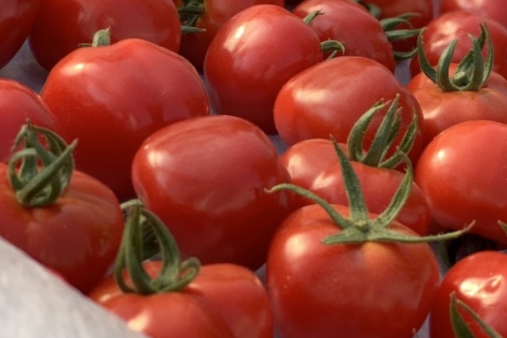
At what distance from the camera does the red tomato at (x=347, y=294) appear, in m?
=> 0.462 m or so.
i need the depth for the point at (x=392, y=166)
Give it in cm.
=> Maybe 50.0 cm.
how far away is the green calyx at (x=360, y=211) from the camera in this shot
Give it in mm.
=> 468 mm.
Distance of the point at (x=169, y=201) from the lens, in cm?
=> It's 47.0 cm away.
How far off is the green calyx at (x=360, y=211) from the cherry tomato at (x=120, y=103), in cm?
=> Best guess: 6.8 cm.
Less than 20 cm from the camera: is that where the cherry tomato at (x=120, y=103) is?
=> Nope.
